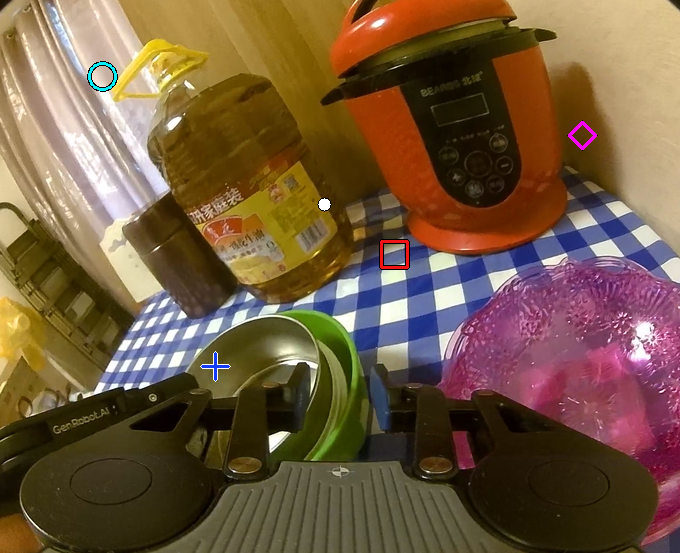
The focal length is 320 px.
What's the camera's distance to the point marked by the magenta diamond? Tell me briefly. About 29.4cm.
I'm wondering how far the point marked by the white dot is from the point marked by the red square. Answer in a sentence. It comes to 9.9cm.
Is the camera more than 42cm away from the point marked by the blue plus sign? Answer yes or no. No
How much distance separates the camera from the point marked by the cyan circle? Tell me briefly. Maybe 101.1cm.
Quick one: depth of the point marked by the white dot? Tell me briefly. About 37.0cm from the camera.
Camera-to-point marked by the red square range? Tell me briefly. Maybe 37.5cm.
